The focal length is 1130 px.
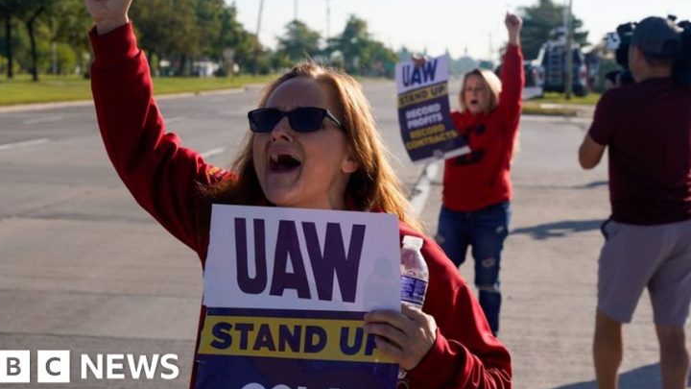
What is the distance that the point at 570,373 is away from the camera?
6.48 metres

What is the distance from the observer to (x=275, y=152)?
266 cm

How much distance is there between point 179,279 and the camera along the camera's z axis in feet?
29.5

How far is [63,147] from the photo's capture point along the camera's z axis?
21.1m

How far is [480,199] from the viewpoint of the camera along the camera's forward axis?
6547mm

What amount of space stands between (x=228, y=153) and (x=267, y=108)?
1817 centimetres

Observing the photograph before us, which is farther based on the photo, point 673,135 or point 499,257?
point 499,257

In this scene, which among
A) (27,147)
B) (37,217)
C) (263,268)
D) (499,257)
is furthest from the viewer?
(27,147)

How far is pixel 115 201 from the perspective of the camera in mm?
13594

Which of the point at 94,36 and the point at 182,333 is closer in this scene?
the point at 94,36

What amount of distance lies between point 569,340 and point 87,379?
305cm

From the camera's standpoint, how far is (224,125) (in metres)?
30.2

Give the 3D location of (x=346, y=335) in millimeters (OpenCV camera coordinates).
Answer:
(3, 311, 2493)

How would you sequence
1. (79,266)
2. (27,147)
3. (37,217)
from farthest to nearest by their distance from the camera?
1. (27,147)
2. (37,217)
3. (79,266)

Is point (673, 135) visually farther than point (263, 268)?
Yes

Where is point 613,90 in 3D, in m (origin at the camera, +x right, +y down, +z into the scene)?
(1.20, -0.47, 5.06)

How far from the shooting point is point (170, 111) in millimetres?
37476

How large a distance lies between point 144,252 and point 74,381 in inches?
164

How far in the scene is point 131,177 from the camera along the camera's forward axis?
9.97ft

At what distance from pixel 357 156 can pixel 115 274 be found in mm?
6581

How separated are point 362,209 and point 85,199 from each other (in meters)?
11.2

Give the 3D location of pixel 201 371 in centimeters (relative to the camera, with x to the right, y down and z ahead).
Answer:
(-33, 40, 254)

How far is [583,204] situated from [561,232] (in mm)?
2695
